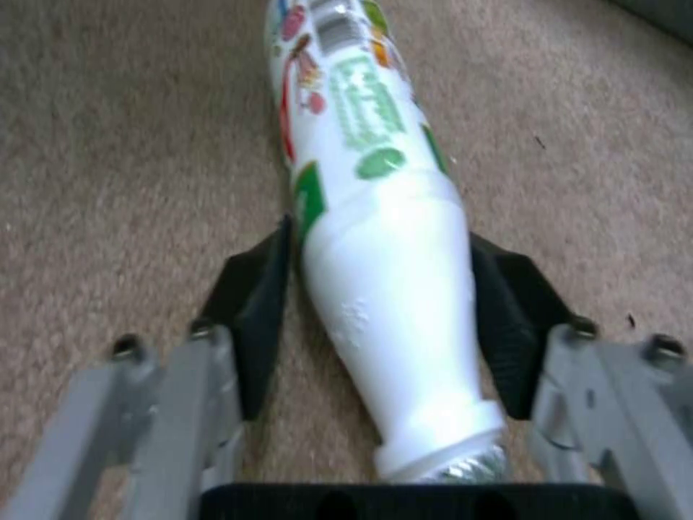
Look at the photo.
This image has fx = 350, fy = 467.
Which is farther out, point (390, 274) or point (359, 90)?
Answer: point (359, 90)
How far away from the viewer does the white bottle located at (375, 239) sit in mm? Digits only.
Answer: 96
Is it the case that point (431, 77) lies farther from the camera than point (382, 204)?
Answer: Yes
